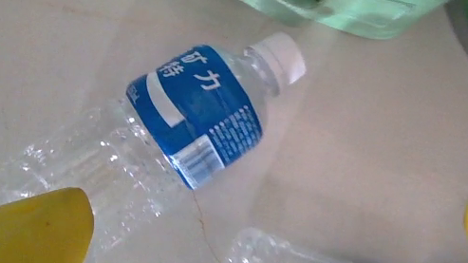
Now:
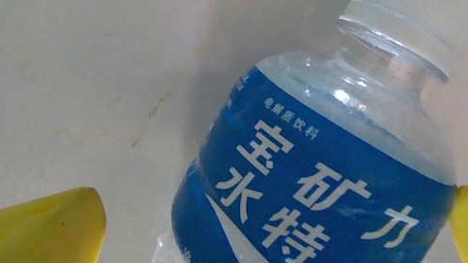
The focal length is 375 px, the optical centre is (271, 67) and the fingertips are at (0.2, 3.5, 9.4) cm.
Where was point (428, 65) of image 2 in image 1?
[273, 79]
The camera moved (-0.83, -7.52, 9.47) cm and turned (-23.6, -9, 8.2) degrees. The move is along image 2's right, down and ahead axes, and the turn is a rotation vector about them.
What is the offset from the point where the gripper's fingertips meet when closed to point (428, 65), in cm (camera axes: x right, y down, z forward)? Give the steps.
In image 1: (273, 79)
Lens distortion: small
Corrected for the turn = (273, 79) rotated by (23.6, 9, -8.2) degrees = (326, -89)
Disparity in y = -89 − 65 = -154 px
Pixels from centre = -89 − 67 = -156 px
Depth = (focal length × move down − pixels from centre × move ahead) / disparity = (375 × (-7.52) − (-156) × 9.47) / (-154) = (-2820 − (-1477.32)) / (-154) = -1342.68 / (-154) = 8.7 cm
Right of the camera = (x − centre x) × depth / focal length = (428 − 271) × 8.7 / 375 = 3.6 cm
Down from the camera = (y − centre y) × depth / focal length = (65 − 67) × 8.7 / 375 = 0.0 cm
Offset = (right, down, depth) − fingertips = (3.6, 0.0, 8.7) − (0.2, 3.5, 9.4) = (3.4, -3.5, -0.7) cm
Between the fingers? no
